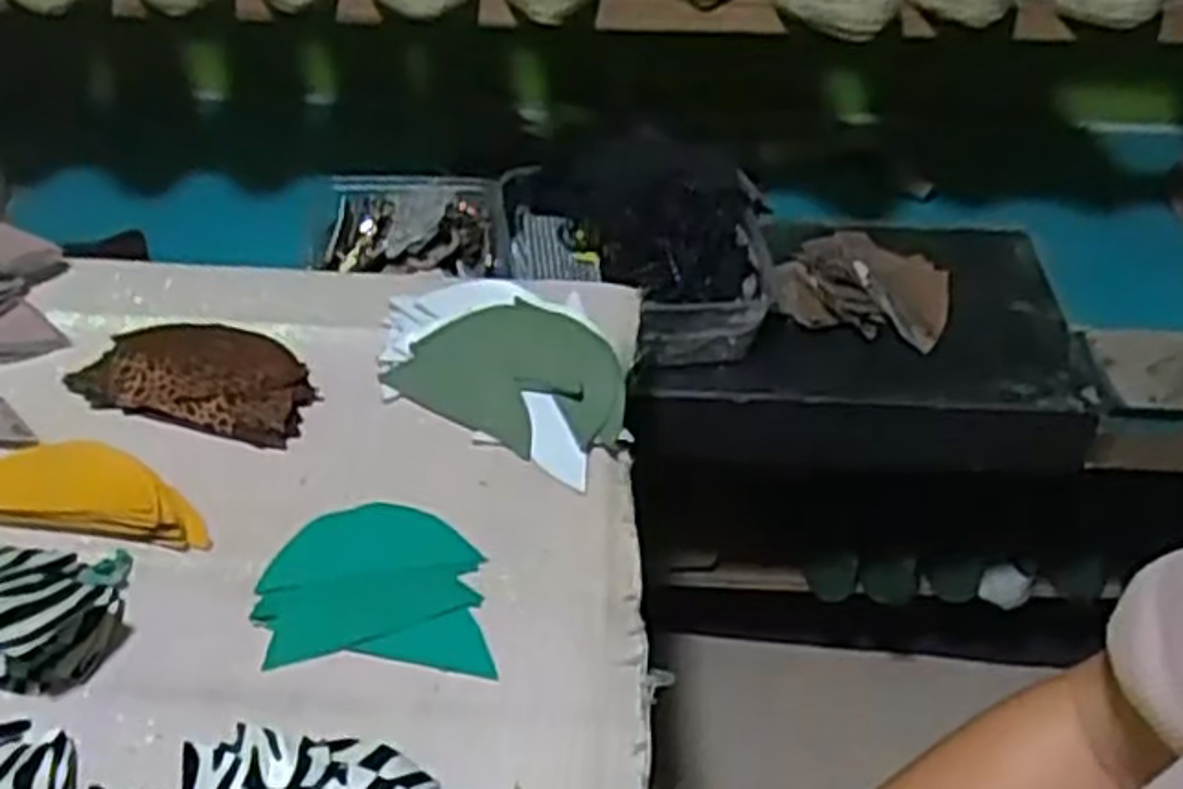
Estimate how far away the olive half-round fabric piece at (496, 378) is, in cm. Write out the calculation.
Endpoints: (408, 307), (625, 413)
Real size ≈ 14.7 cm
Size in pixels = sqrt((625 - 408)^2 + (413 - 307)^2) = 242 px
Focal length ≈ 1180 px
Distance = focal length * real size / size in pixels = 1180 * 14.7 / 242 = 71.7 cm
